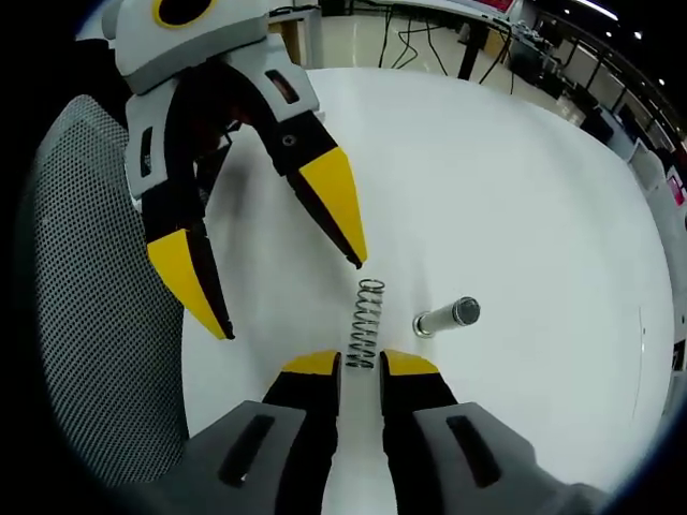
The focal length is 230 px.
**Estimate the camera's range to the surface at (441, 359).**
~11.9 cm

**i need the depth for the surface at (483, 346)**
~12.0 cm

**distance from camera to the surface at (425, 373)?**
~7.9 cm

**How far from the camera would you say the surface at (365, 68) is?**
~27.8 cm

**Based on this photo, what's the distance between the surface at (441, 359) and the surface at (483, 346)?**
~3.1 cm

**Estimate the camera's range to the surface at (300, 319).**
~13.0 cm

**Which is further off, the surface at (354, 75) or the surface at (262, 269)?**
the surface at (354, 75)

